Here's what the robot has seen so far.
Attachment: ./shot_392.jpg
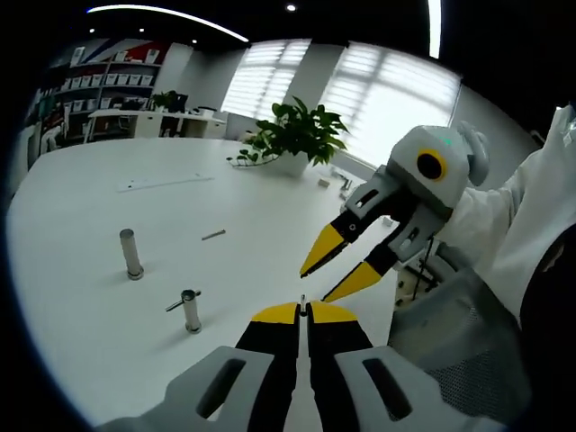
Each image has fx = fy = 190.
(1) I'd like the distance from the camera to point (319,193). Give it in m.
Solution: Looks like 0.78 metres.
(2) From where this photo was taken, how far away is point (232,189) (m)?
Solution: The camera is 0.50 metres from point (232,189).
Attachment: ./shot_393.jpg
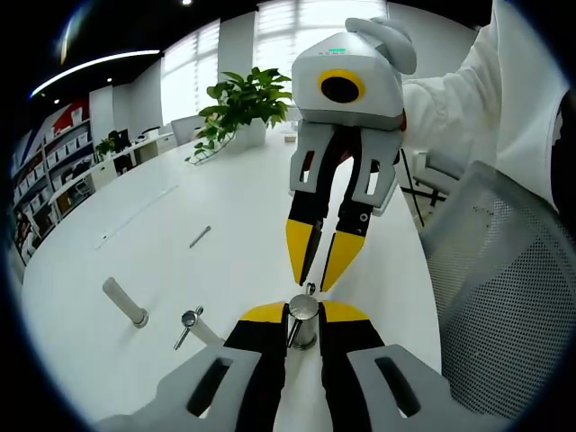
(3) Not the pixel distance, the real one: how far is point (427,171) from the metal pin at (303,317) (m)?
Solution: 1.88 metres
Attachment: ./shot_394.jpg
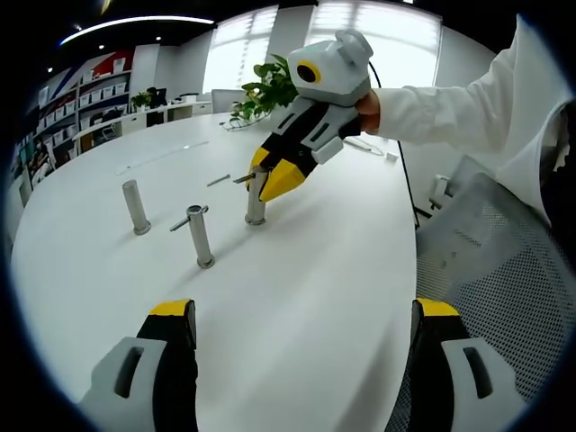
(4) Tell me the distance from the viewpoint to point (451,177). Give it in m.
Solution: 1.46 metres.
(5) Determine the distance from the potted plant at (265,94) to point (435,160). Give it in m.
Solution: approx 2.05 metres
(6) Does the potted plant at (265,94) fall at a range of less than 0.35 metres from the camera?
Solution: no
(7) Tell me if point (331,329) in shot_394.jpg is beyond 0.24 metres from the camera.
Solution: no
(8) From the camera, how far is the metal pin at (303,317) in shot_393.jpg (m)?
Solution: Somewhere near 0.11 metres.
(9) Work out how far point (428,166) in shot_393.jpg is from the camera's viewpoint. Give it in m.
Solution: I'd estimate 1.60 metres.
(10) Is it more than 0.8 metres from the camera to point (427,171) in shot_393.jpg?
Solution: yes
